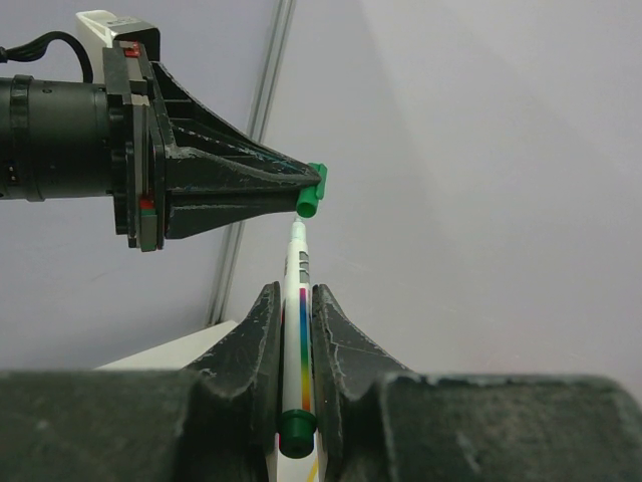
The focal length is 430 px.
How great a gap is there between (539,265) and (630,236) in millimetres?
127

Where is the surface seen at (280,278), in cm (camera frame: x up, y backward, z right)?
(-8.1, -93.3, -8.8)

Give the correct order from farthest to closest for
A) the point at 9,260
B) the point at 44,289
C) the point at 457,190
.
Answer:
the point at 457,190
the point at 44,289
the point at 9,260

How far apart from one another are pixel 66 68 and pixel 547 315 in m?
0.789

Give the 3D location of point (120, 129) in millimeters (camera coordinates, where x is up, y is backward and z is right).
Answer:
(49, -185, -87)

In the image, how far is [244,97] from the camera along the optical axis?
2.833 ft

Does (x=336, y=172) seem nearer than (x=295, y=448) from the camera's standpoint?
No

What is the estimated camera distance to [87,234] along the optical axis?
665 millimetres

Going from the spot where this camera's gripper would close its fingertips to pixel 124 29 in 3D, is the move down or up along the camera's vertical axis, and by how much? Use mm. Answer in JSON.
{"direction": "up", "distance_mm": 146}

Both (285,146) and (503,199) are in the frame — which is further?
(285,146)

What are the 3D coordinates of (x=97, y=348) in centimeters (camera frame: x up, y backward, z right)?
(-19.3, -75.7, -40.0)

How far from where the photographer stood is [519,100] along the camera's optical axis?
0.705 metres

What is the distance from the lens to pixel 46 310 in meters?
0.646

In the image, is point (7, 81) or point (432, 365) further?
point (432, 365)

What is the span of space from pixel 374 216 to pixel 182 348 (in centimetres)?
45.1

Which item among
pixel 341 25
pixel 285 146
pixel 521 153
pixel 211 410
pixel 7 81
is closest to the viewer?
pixel 211 410

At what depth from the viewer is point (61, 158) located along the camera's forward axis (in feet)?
0.635

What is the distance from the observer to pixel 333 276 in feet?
2.890

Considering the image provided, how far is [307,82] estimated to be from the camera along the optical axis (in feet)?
2.899

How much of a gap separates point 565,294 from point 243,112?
66.9 cm

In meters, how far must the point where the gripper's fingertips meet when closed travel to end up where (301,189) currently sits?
0.091

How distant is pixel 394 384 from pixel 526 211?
75.3 cm

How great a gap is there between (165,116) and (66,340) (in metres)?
0.642

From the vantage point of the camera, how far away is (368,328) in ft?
2.796

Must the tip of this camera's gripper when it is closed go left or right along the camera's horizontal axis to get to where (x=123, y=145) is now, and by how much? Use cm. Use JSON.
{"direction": "left", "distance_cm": 8.0}

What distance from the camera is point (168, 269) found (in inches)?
33.29

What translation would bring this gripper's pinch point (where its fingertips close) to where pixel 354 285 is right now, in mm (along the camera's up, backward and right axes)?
(-71, -711, 73)
